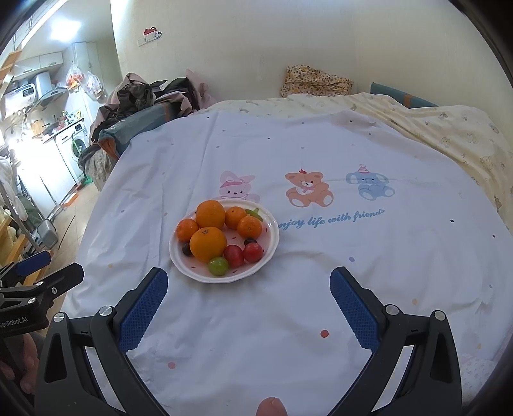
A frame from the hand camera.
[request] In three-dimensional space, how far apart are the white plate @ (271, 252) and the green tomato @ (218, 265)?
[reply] 8.5 cm
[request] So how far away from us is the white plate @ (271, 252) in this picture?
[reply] 30.5 cm
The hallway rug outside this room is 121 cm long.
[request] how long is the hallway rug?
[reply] The hallway rug is 121 cm long.
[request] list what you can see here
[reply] There's a plate of fruit, a white sheet with printed bears, a pillow, a pile of clothes, black gripper parts and a kitchen area in the background.
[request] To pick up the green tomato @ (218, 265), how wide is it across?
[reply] 3.0 cm
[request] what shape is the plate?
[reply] The plate is round.
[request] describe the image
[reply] Black gripper jaws reach over a bed with a white printed sheet and a plate of round fruit on it, with a kitchen area visible at the back left.
